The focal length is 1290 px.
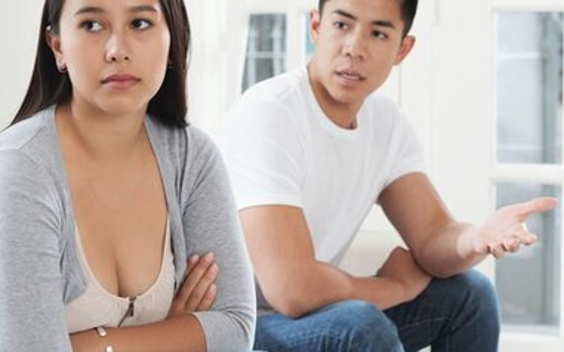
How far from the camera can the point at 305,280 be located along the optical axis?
220 centimetres

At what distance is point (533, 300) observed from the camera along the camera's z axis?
4.02 metres

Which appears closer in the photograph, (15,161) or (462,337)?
(15,161)

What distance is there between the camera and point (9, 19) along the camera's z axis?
3.63 metres

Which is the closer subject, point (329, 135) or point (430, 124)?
point (329, 135)

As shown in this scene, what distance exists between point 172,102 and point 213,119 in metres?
1.51

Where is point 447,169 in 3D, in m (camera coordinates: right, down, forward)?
(0.44, -0.02, 3.42)

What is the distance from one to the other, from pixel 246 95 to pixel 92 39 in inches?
28.9

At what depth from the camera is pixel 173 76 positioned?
74.7 inches

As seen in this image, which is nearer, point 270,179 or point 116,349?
point 116,349

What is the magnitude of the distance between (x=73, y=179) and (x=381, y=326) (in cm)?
60

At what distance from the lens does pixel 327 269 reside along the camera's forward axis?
2238 mm

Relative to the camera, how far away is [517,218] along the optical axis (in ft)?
7.56

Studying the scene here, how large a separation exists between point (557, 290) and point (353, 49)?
2.10 m

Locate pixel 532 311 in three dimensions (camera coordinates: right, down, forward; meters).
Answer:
(0.77, 0.42, 3.97)

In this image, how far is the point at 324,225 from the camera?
2460 mm

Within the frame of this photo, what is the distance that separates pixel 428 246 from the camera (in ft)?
7.96

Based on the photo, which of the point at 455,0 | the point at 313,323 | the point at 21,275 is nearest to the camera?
the point at 21,275

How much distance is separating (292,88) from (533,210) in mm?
505

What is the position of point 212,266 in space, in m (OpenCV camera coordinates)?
(-0.10, 0.13, 1.84)

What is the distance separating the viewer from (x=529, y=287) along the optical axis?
4013mm

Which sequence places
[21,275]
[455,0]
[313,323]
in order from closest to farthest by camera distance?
[21,275] < [313,323] < [455,0]

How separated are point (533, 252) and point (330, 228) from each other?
1.97m
